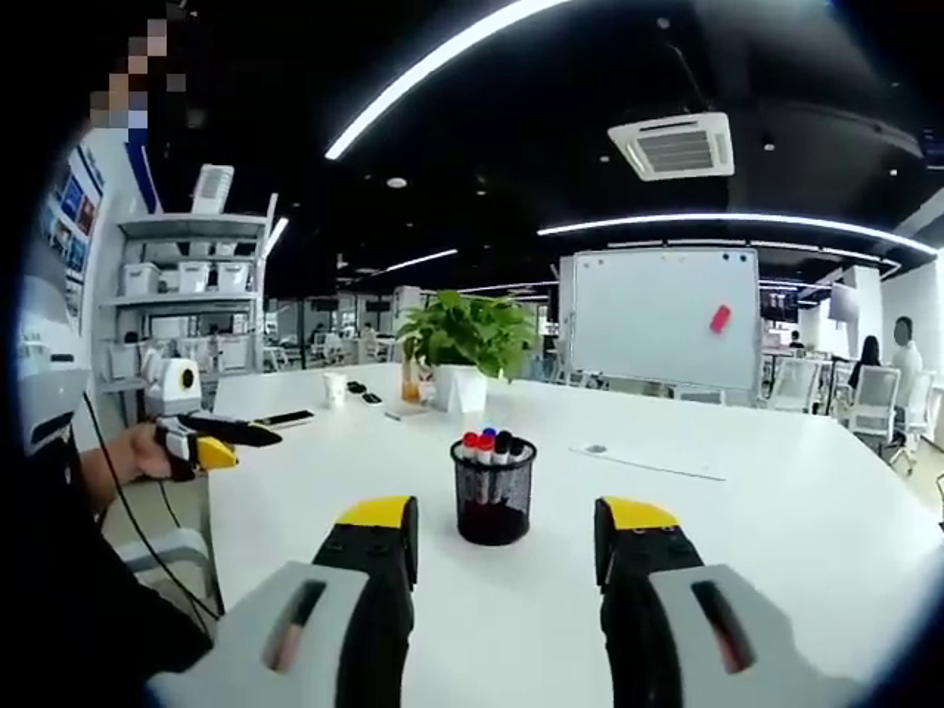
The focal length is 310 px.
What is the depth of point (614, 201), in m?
3.136
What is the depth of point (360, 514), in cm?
7.8
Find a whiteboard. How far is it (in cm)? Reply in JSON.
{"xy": [646, 303], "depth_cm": 123.7}
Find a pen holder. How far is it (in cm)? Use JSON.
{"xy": [493, 493], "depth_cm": 28.1}
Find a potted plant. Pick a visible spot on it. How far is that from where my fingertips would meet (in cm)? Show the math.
Where the fingertips would meet: pixel (519, 489), depth ~ 12.8 cm
Potted plant: pixel (469, 339), depth ~ 75.2 cm
Ahead = object depth - fingertip depth = 75.2 - 12.8 = 62.4 cm
Right of the fingertips ~ -6.9 cm
Down from the fingertips ~ -10.9 cm
Straight-line distance = sqrt(ahead**2 + right**2 + down**2) = sqrt(62.4**2 + (-6.9)**2 + (-10.9)**2) = 63.7 cm
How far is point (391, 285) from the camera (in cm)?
553.9
